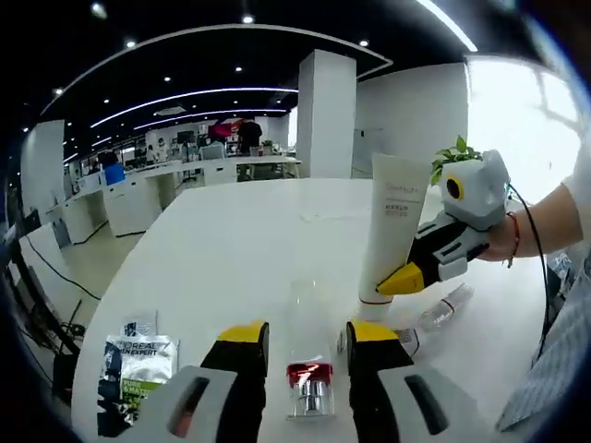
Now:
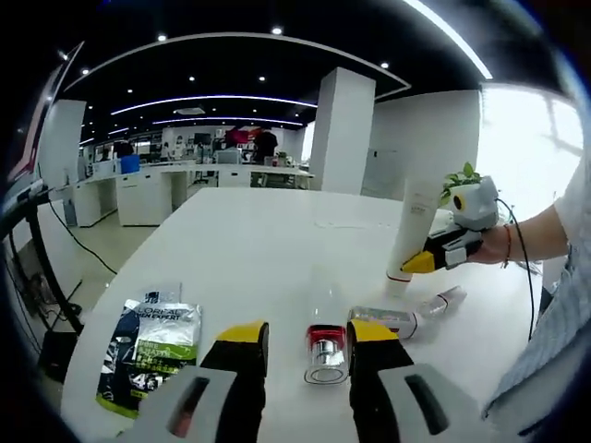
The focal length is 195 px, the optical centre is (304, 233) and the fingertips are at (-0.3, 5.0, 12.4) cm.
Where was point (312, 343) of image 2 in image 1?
[292, 384]
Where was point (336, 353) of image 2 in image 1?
[318, 396]
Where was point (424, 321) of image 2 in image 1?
[427, 336]
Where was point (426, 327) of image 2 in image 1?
[429, 342]
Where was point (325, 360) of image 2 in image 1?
[305, 405]
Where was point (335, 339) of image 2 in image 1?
[316, 377]
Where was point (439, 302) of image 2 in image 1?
[443, 308]
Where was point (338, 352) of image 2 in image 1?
[321, 393]
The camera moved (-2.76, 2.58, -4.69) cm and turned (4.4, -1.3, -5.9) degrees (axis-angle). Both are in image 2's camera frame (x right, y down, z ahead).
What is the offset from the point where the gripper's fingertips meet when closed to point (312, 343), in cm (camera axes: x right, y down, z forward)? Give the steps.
Same point in image 1: (292, 384)
Lens distortion: too large to triangulate
Depth ≈ 15.6 cm
Right of the camera ≈ 0.8 cm
Down from the camera ≈ 10.0 cm
From the fingertips = (right, down, depth) - fingertips = (0.8, 10.0, 15.6) - (-0.3, 5.0, 12.4) = (1.1, 5.0, 3.2) cm
Would the fingertips close on that exact spot? no
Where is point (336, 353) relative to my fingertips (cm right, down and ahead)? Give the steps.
Same point in image 1: (318, 396)
Lens distortion: too large to triangulate
Depth ≈ 14.4 cm
Right of the camera ≈ 2.8 cm
Down from the camera ≈ 10.5 cm
From the fingertips = (right, down, depth) - fingertips = (2.8, 10.5, 14.4) - (-0.3, 5.0, 12.4) = (3.1, 5.5, 2.0) cm
Would the fingertips close on that exact spot? no
